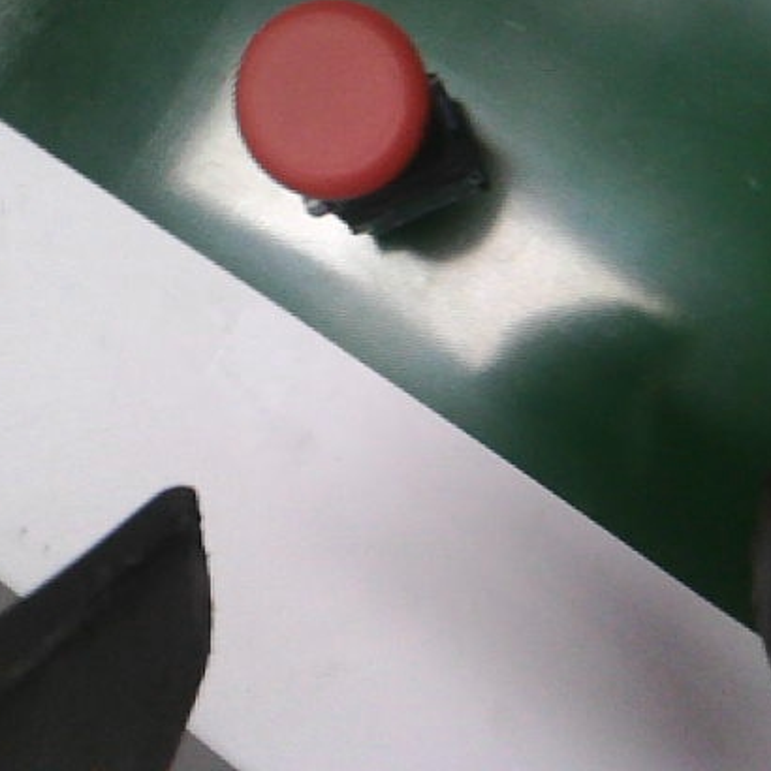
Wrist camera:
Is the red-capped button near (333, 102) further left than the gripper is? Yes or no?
yes

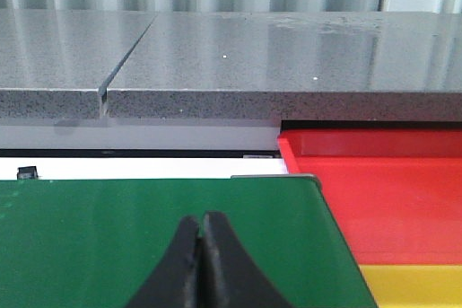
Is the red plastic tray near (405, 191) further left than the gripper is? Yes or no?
no

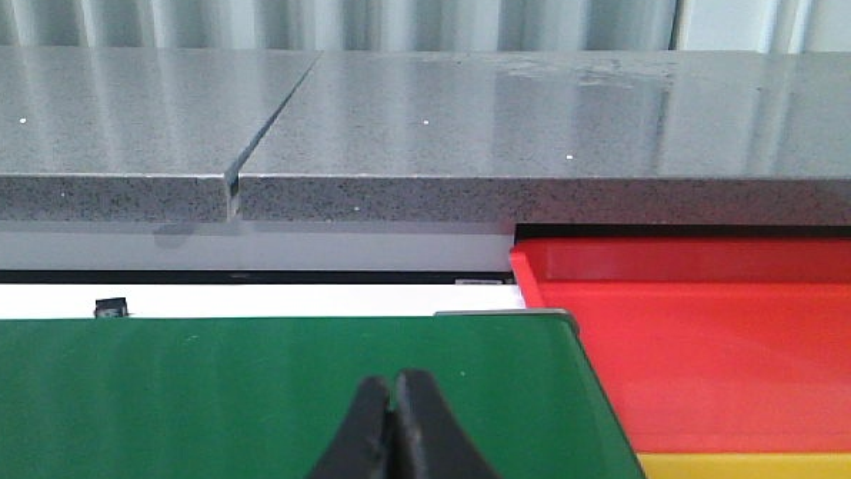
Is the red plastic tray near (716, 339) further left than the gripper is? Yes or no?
no

